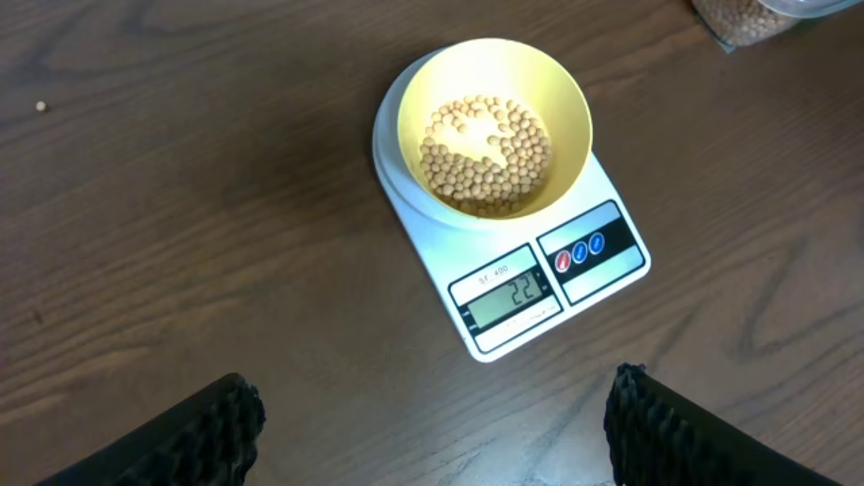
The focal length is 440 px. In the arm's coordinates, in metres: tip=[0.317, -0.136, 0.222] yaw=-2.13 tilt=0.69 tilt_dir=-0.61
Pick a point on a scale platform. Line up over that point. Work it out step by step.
Scale platform: at (523, 276)
Spot straight below the gripper: (420, 362)
Error right in the image ≈ 0.072 m
Error up in the image ≈ 0.060 m
Image right, in the arm's axes = (cos(yaw), sin(yaw)) = (cos(-2.13), sin(-2.13)) = (-0.531, -0.848)
Image up, in the arm's axes = (-sin(yaw), cos(yaw)) = (0.848, -0.531)
Move = error right × image right + error up × image up = 0.072 × (-0.531, -0.848) + 0.060 × (0.848, -0.531) = (0.013, -0.093) m
New position = tip + move = (0.317, -0.136) + (0.013, -0.093) = (0.330, -0.229) m
Length of the move = √(0.013² + (-0.093)²) = 0.094 m
Lined up before the move (within 0.02 m)? 0.094 ≥ 0.02, so no
